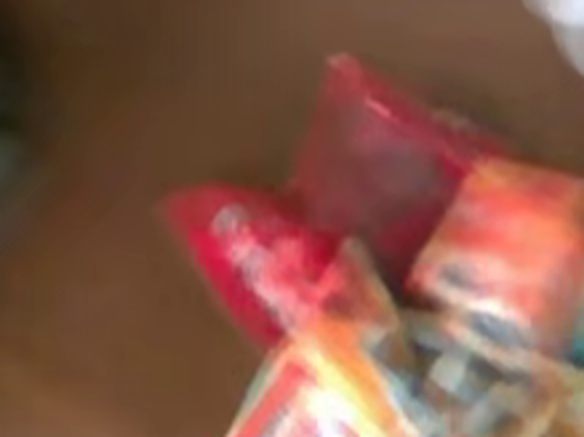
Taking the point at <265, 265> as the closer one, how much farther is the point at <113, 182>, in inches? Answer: About 6.3 in
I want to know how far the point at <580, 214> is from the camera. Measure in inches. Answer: About 15.9 in
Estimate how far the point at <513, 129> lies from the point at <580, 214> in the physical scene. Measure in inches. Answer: About 3.4 in
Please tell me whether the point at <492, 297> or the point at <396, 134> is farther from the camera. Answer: The point at <396, 134>
